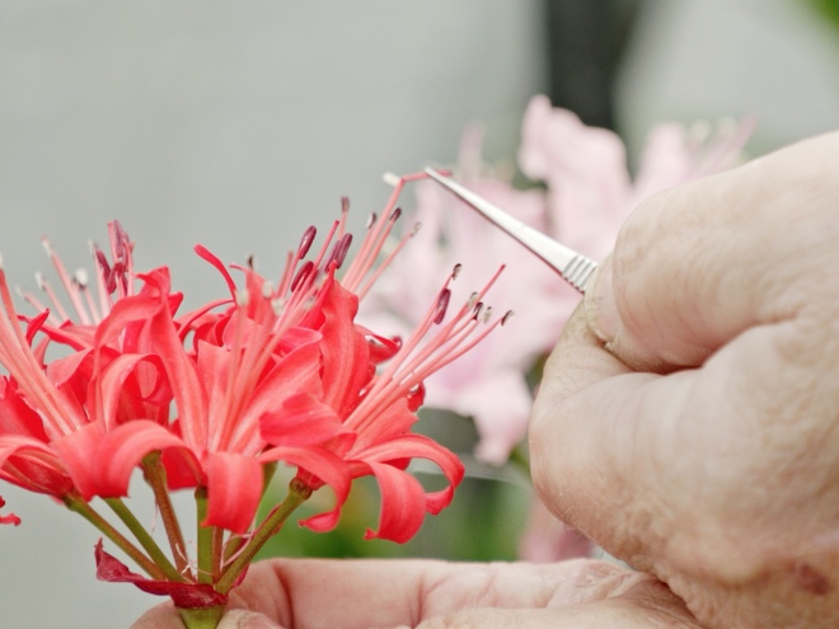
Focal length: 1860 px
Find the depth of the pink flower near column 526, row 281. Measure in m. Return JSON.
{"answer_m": 0.393}
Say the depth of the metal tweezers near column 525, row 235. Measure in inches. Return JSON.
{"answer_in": 12.6}
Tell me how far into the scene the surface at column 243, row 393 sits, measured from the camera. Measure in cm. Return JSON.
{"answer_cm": 28.7}
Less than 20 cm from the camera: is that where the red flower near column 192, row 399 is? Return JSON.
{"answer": false}
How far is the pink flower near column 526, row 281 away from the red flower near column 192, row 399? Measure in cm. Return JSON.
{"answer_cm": 12.2}
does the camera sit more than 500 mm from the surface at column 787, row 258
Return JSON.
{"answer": false}
